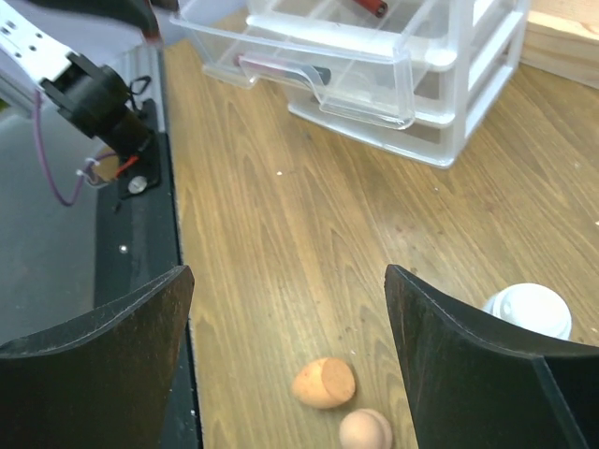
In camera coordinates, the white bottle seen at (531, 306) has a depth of 6.7in.
